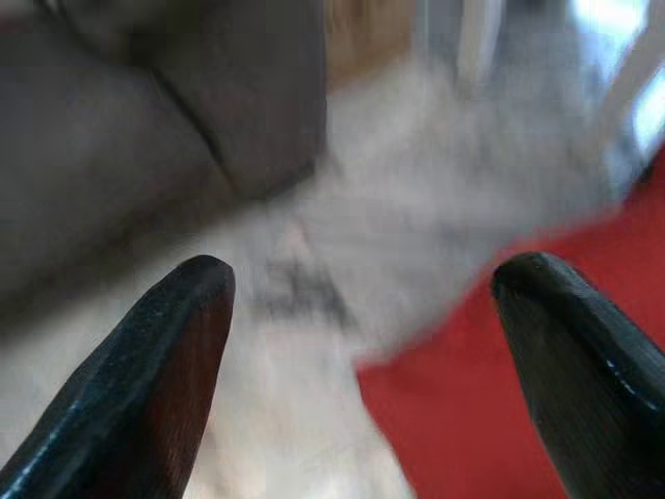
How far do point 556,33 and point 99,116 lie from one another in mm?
888

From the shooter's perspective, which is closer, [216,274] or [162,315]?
[162,315]

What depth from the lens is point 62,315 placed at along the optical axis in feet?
2.770

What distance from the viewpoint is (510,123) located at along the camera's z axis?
826 millimetres

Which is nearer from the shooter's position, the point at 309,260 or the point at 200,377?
the point at 200,377

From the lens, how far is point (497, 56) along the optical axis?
0.875 meters

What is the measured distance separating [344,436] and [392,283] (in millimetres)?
261

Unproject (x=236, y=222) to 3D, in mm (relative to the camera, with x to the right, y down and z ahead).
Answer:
(-197, -55, 836)

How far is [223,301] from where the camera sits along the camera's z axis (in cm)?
9.3

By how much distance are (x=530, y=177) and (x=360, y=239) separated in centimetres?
34.7

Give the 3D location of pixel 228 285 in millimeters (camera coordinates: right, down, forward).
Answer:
(-25, 8, 97)

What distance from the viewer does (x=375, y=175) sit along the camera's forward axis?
0.828m

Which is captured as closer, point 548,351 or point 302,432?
point 548,351

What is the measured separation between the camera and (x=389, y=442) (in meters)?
0.634

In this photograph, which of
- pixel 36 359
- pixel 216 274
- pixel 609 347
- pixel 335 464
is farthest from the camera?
pixel 36 359

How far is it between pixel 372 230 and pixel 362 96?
1.021ft

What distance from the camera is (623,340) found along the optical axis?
64mm

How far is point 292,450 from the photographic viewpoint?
65.5 cm

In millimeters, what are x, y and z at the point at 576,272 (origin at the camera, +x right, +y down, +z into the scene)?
(49, 4, 85)

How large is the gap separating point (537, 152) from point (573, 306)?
2.737 feet

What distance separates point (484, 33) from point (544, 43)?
19.0 centimetres

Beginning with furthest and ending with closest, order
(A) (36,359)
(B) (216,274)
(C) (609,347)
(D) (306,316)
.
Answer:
(A) (36,359) → (D) (306,316) → (B) (216,274) → (C) (609,347)

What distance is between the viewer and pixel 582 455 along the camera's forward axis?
68 millimetres
